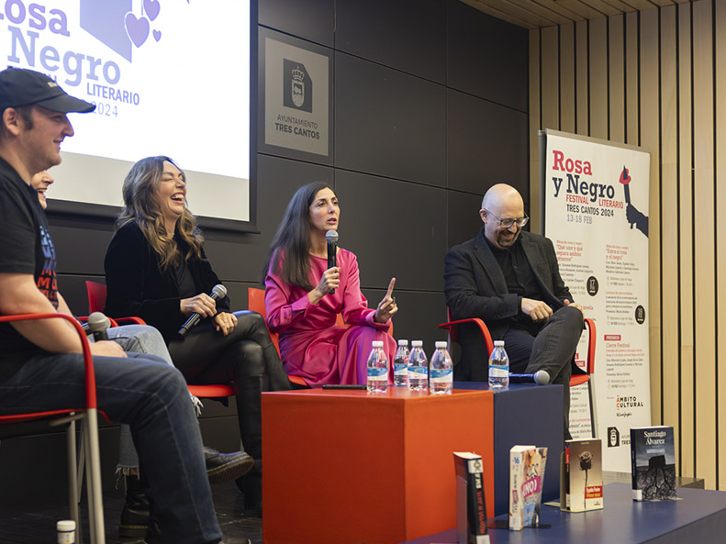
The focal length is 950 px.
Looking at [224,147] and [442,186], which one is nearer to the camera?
[224,147]

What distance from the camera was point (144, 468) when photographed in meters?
2.17

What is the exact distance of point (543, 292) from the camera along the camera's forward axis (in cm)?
453

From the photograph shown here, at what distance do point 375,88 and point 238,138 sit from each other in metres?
1.21

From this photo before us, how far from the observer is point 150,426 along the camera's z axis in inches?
85.6

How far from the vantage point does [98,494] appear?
6.89 ft

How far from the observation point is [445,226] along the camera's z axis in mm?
6003

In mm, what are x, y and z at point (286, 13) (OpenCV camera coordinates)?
(-399, -1353, 4951)

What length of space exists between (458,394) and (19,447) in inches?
71.9

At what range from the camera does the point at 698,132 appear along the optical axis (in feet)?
19.8

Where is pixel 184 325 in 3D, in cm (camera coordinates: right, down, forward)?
(-62, 18, 324)

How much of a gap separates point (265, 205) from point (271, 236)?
6.4 inches

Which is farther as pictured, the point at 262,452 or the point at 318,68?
the point at 318,68

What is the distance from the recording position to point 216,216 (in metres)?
4.45

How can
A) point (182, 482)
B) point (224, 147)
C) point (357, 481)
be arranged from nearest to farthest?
1. point (182, 482)
2. point (357, 481)
3. point (224, 147)

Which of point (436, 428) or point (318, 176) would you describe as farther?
point (318, 176)

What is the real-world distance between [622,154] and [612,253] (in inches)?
25.1

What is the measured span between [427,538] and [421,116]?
12.1 ft

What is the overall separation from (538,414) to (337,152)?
2375 millimetres

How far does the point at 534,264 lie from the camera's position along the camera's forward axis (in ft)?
14.9

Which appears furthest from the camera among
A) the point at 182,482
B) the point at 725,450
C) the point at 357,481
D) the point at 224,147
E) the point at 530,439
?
the point at 725,450

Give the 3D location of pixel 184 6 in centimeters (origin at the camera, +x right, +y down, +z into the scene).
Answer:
(-82, -121, 431)

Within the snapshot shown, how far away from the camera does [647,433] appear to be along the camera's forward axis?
3149 millimetres
